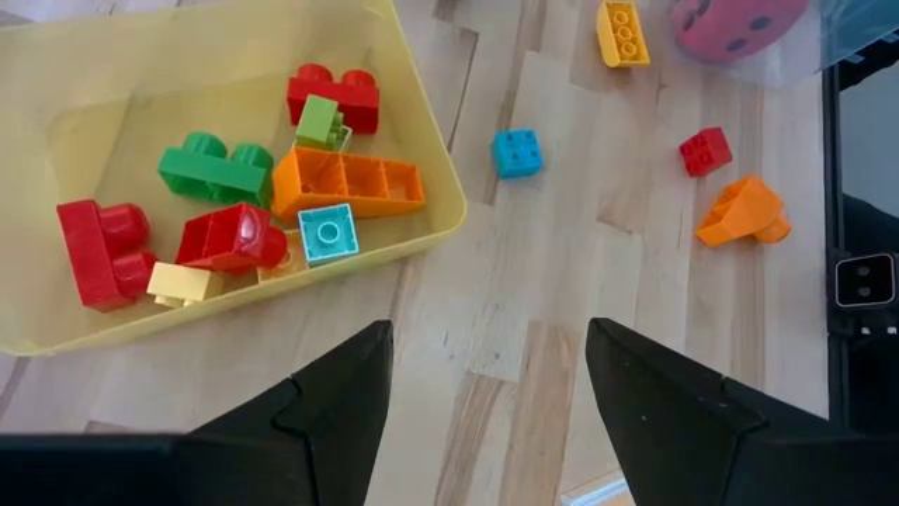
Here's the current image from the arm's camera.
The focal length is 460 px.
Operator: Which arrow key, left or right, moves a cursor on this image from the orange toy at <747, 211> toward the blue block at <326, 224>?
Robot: left
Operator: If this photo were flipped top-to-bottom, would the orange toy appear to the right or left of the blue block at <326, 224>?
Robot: right
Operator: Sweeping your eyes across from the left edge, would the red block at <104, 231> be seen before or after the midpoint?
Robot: before
